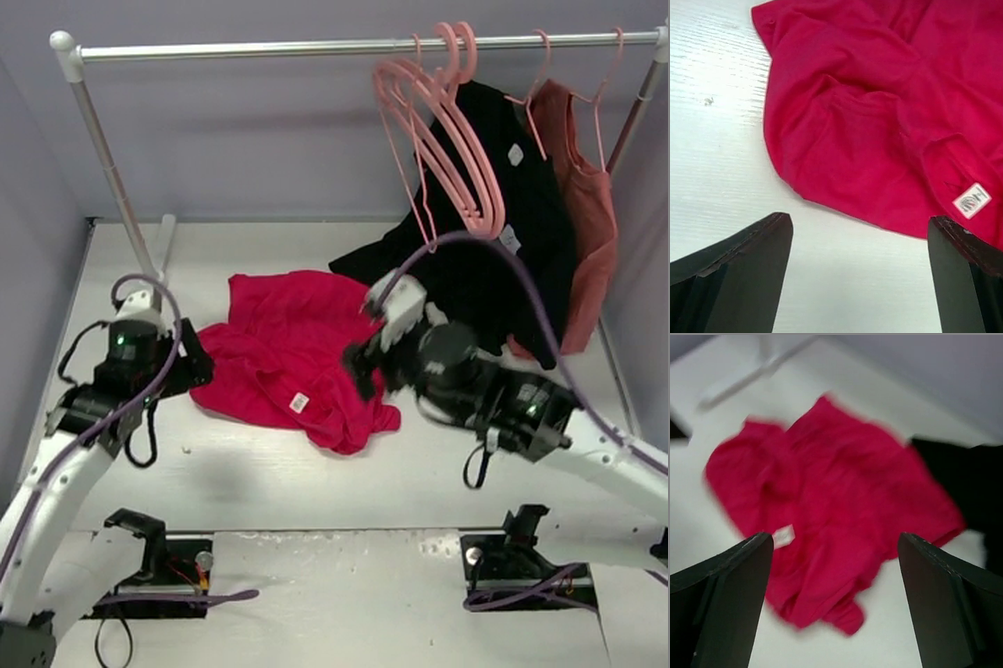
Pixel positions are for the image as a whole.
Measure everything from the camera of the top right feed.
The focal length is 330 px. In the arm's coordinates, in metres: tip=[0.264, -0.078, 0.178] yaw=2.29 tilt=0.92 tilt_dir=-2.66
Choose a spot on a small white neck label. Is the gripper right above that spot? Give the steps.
Small white neck label: at (972, 200)
Spot straight below the gripper: (814, 202)
Error right in the picture ~ 0.164 m
Error up in the picture ~ 0.000 m
Picture right, in the arm's axes = (cos(yaw), sin(yaw)) = (cos(2.29), sin(2.29)) = (-0.659, 0.752)
Picture up, in the arm's axes = (-sin(yaw), cos(yaw)) = (-0.752, -0.659)
Move = error right * picture right + error up * picture up = 0.164 * (-0.659, 0.752) + 0.000 * (-0.752, -0.659) = (-0.108, 0.123) m
Goal = tip + move = (0.264, -0.078) + (-0.108, 0.123) = (0.156, 0.045) m
Distance to move = sqrt((-0.108)**2 + 0.123**2) = 0.164 m
Lined up (within 0.02 m)? 0.164 >= 0.02, so no
